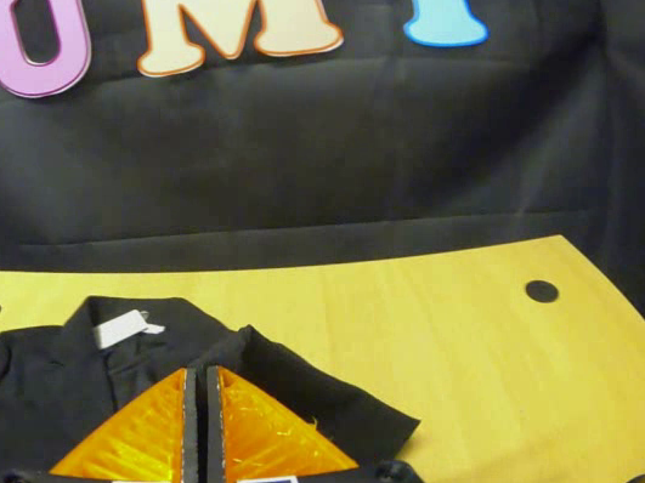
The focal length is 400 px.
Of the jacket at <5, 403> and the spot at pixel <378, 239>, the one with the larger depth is the spot at pixel <378, 239>.
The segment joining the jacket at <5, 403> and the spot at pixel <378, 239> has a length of 0.725m.
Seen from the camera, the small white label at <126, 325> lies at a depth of 0.475m.
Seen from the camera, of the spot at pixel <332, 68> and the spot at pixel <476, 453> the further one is the spot at pixel <332, 68>.
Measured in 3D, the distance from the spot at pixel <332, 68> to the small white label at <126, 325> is 0.572m.
